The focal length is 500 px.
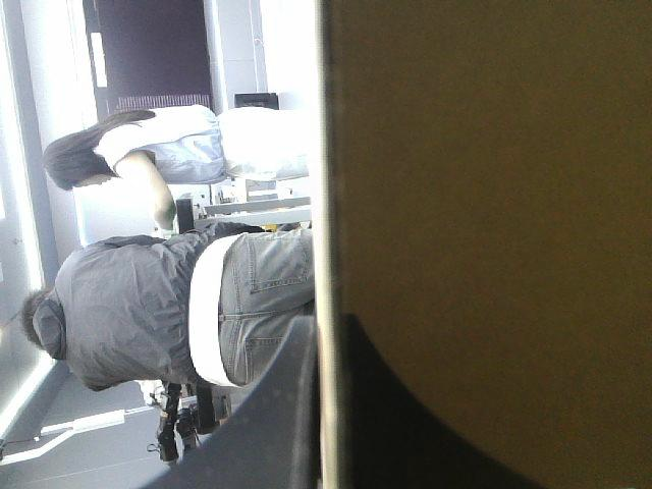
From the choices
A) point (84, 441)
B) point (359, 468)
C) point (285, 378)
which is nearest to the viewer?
point (359, 468)

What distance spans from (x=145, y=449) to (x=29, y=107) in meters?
2.455

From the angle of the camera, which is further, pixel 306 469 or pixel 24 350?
pixel 24 350

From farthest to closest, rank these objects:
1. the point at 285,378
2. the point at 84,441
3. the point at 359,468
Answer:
the point at 84,441
the point at 285,378
the point at 359,468

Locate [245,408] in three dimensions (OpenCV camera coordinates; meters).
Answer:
(-0.012, 0.029, 0.078)

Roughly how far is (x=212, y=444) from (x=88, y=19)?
12.842 ft

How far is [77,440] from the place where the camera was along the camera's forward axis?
314.2 centimetres

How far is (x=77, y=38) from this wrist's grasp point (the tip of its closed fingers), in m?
4.021

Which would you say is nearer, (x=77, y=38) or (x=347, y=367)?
(x=347, y=367)

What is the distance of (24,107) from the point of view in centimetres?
354.1

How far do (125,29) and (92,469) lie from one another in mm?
2795

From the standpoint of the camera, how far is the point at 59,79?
3555mm

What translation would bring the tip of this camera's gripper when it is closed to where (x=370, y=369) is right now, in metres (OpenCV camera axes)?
(0.007, -0.005, -0.030)

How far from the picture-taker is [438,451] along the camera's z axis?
0.065 meters

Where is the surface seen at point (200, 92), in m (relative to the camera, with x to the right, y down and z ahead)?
(-0.867, -0.907, 3.596)

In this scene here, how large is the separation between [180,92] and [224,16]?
63.2 centimetres

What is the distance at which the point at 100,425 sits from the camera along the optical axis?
3.156m

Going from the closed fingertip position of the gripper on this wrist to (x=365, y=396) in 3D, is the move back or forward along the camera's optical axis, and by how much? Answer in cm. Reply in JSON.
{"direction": "back", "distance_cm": 3.9}

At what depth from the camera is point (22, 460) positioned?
3.051 m

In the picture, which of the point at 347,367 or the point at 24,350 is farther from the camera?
the point at 24,350

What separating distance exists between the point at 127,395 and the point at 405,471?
3.857 metres

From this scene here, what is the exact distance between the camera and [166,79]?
353.7cm

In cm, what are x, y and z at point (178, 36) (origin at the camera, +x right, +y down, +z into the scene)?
(-99.9, -128.1, 353.9)

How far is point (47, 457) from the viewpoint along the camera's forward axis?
10.046 feet

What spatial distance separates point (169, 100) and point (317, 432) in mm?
3733

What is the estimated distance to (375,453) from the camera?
0.213 ft

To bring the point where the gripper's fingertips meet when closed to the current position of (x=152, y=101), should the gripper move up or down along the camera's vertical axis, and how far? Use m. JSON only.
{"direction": "up", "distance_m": 0.854}
